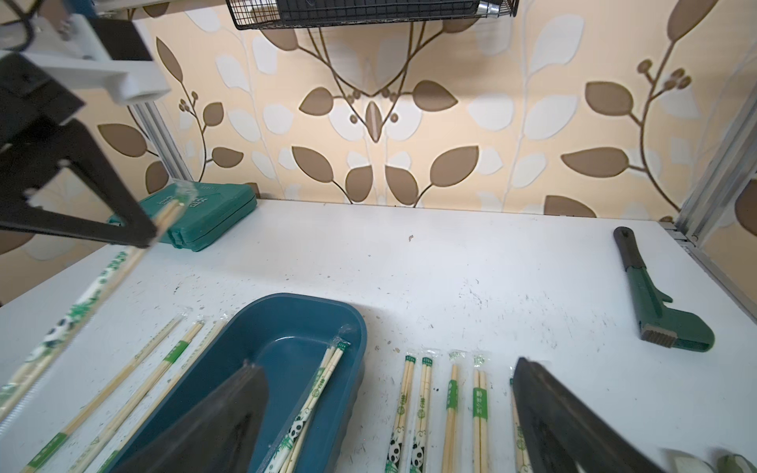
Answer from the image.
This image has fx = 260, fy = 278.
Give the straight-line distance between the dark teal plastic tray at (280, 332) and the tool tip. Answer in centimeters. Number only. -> 29.8
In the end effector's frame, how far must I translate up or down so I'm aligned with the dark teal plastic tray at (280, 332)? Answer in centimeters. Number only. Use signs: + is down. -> 17.8
